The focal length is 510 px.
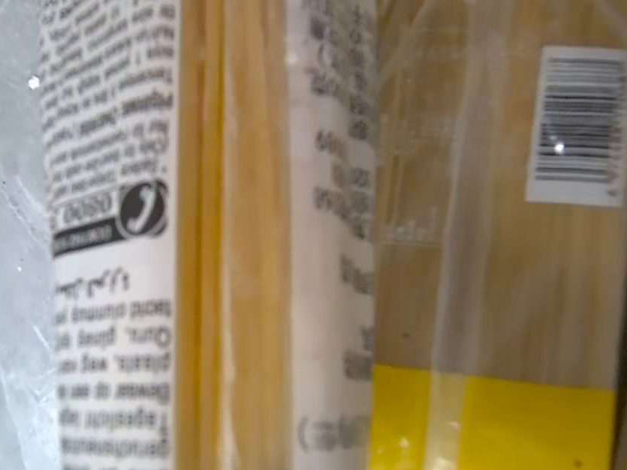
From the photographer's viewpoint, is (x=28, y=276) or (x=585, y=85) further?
(x=28, y=276)

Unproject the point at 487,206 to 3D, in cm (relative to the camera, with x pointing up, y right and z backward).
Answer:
(0.6, 4.6, -15.4)

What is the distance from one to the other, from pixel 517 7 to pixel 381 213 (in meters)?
0.06

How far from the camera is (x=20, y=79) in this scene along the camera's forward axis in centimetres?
18.6

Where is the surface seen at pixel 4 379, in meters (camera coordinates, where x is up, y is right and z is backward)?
(-0.054, -0.124, -0.179)

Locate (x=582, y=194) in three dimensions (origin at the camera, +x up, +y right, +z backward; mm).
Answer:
(9, 70, -156)

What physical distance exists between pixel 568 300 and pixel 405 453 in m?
0.06

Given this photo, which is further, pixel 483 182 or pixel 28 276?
pixel 28 276

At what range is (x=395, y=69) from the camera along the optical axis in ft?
0.51

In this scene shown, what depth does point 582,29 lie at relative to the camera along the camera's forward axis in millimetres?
158

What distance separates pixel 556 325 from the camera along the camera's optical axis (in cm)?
15.4

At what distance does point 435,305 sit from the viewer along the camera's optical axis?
15.4 cm

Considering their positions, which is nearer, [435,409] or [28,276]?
[435,409]

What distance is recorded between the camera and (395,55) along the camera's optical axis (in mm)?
156

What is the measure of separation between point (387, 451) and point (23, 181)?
0.16 m

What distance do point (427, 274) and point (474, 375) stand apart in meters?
0.03

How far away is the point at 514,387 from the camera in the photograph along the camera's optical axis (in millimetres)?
153

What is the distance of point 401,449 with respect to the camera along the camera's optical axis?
0.15 meters

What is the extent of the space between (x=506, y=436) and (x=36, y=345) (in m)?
0.17

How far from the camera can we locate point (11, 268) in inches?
7.14

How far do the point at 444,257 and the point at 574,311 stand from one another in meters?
0.04
